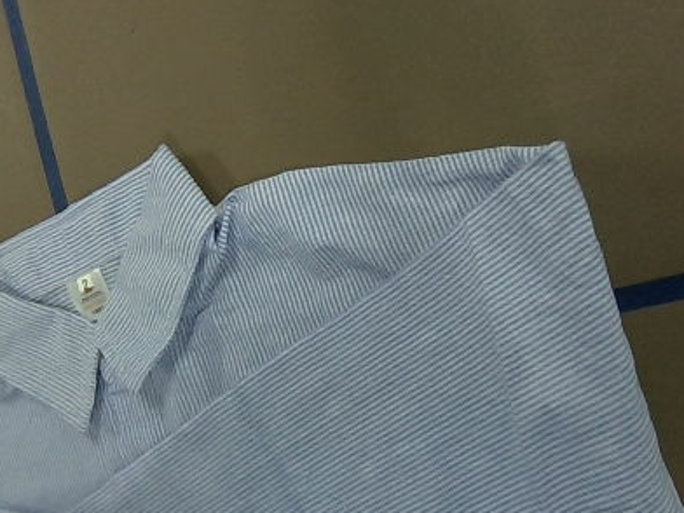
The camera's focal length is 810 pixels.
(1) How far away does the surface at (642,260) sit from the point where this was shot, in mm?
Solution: 309 millimetres.
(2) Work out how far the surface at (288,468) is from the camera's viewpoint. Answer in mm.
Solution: 383 millimetres.
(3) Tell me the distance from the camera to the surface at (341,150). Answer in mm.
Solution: 363 millimetres.
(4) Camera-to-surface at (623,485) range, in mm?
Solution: 312 millimetres.
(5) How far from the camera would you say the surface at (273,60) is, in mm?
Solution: 375 millimetres.
